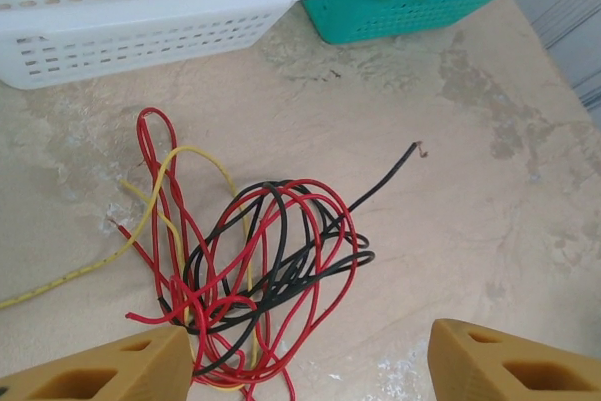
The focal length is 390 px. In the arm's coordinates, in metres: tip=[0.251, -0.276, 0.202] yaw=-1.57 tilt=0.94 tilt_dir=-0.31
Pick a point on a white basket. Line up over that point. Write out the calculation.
White basket: pixel (70, 19)
Spot straight below the gripper: (196, 357)
Error right in the image ≈ -0.092 m
Error up in the image ≈ 0.145 m
Image right, in the arm's axes = (cos(yaw), sin(yaw)) = (cos(-1.57), sin(-1.57)) = (0.001, -1.000)
Image up, in the arm's axes = (-sin(yaw), cos(yaw)) = (1.000, 0.001)
Move = error right · image right + error up · image up = -0.092 · (0.001, -1.000) + 0.145 · (1.000, 0.001) = (0.145, 0.092) m
Target = tip + move = (0.251, -0.276) + (0.145, 0.092) = (0.396, -0.184) m
Length of the move = √(0.145² + 0.092²) = 0.172 m
Lined up to begin with (within 0.02 m)? 0.172 ≥ 0.02, so no
